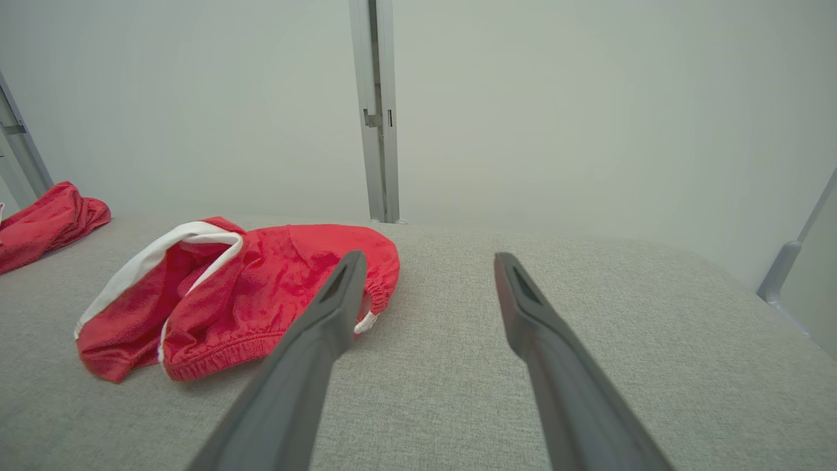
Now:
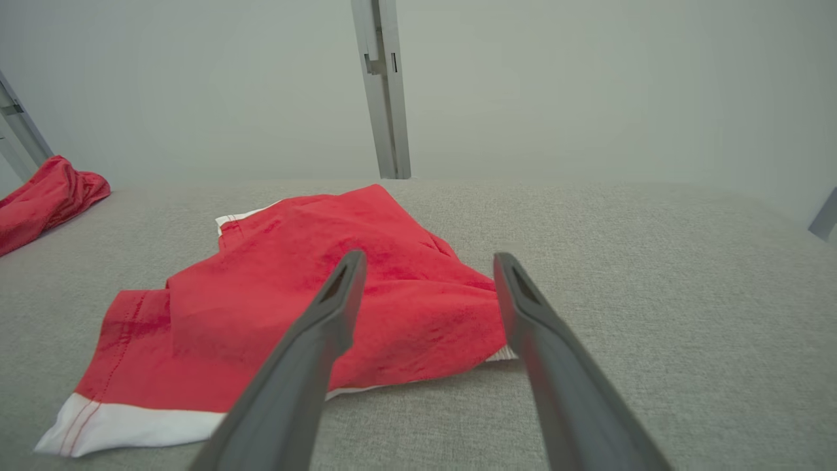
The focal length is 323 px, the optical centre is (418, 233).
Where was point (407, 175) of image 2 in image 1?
[395, 217]
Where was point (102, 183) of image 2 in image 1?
[104, 209]
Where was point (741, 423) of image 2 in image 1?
[669, 449]
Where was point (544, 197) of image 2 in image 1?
[517, 248]
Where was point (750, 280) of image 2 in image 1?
[687, 328]
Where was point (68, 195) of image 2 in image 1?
[73, 219]
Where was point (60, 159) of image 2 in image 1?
[68, 185]
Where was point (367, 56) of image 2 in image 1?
[366, 111]
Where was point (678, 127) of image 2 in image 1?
[640, 189]
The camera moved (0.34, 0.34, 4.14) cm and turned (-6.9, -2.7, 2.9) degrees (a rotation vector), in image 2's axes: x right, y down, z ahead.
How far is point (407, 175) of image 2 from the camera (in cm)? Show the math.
Same point in image 1: (395, 217)
Lens distortion: small
With the camera's turn undone = (395, 217) rotated by (6.9, 2.7, -2.9) degrees = (408, 178)
Disparity in y = 178 - 175 = 3 px, too small to triangulate
Depth ≈ 76.3 cm
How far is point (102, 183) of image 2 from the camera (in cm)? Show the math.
Same point in image 1: (104, 209)
Lens distortion: too large to triangulate
Depth ≈ 50.1 cm
